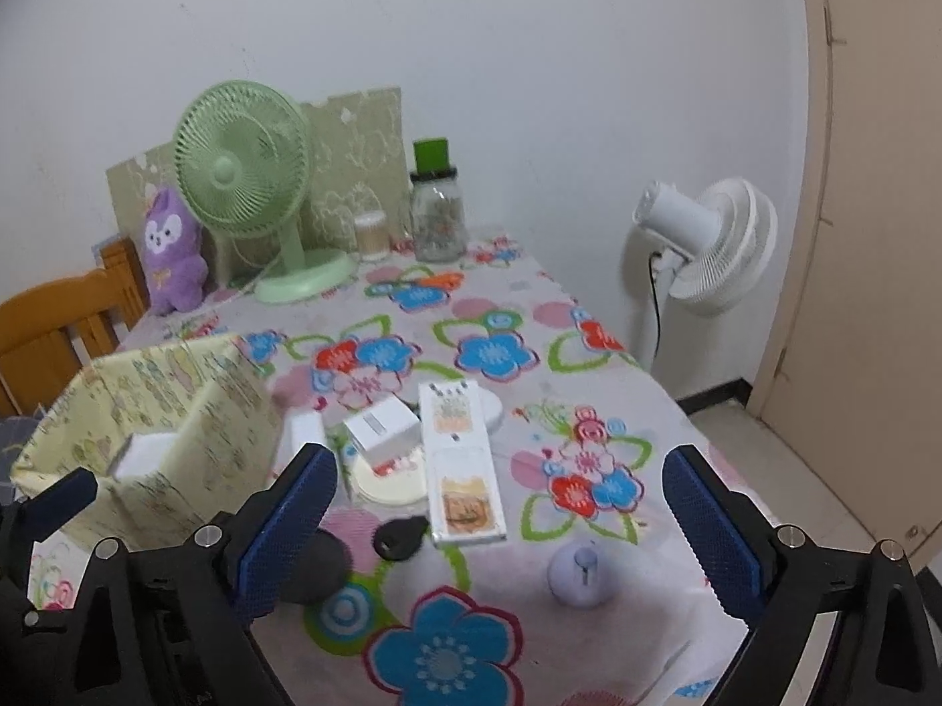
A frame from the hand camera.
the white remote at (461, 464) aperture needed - 4.3 cm
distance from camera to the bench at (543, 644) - 17.0 cm
